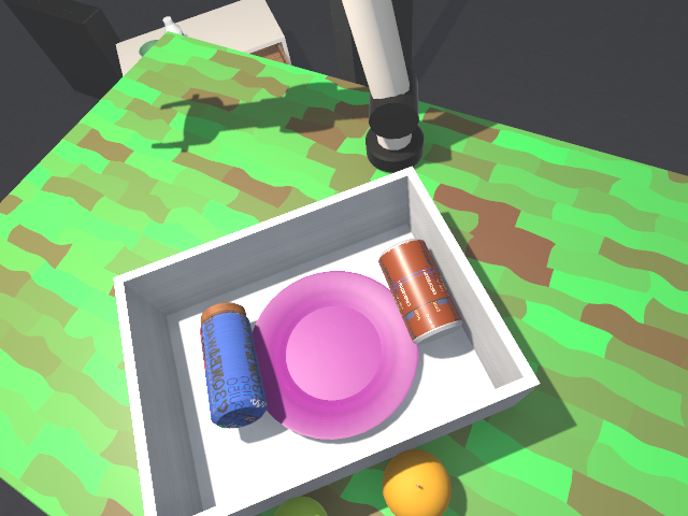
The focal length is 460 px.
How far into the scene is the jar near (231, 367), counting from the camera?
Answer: approximately 527 millimetres
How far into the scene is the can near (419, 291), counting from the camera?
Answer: approximately 548 millimetres
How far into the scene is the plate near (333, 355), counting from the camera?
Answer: approximately 601 millimetres
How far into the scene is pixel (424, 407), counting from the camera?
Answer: approximately 562 millimetres
